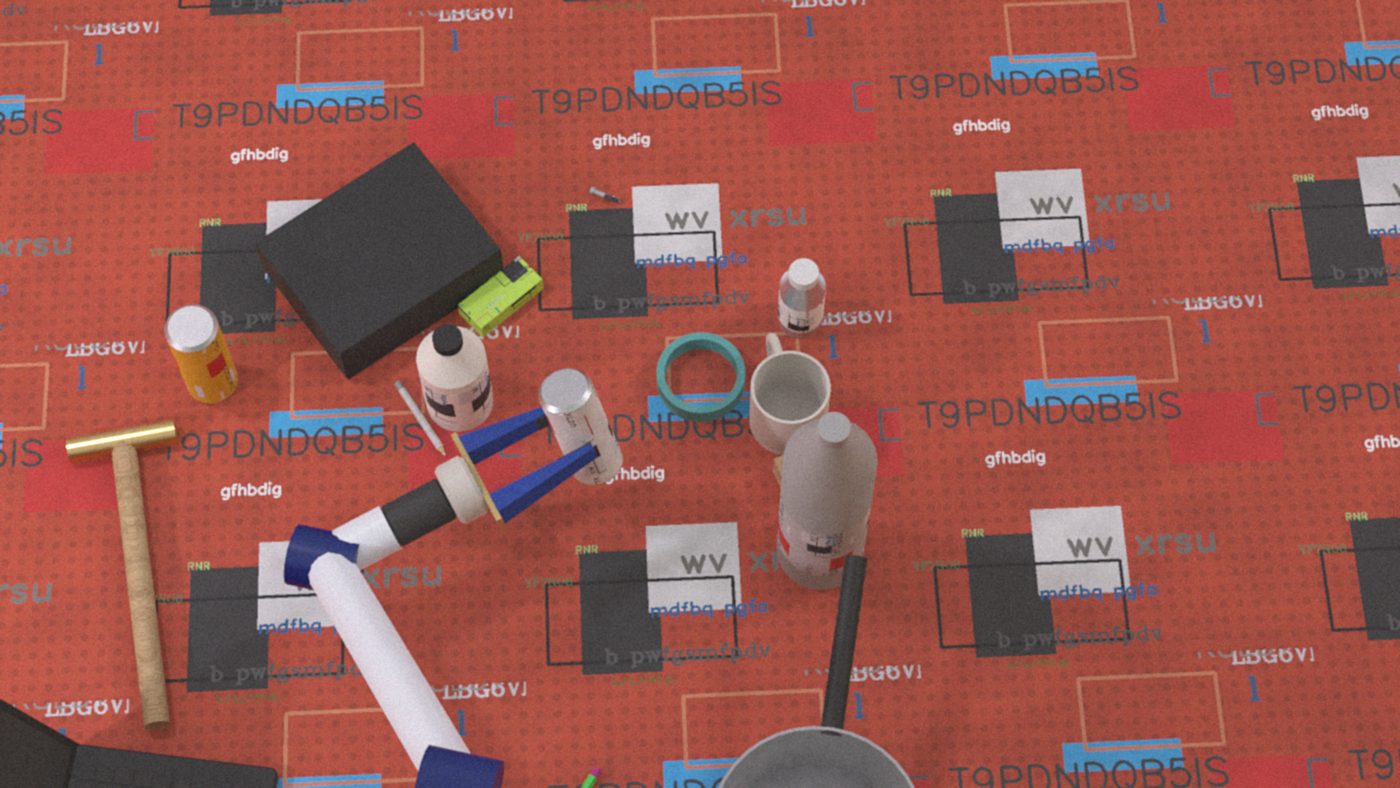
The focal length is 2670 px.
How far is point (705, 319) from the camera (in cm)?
281.4
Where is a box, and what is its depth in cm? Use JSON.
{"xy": [501, 296], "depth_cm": 279.9}
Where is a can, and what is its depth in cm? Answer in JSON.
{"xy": [201, 353], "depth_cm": 266.3}
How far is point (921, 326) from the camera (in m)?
2.811
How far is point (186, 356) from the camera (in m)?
2.665
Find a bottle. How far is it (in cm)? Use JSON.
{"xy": [455, 378], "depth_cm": 265.9}
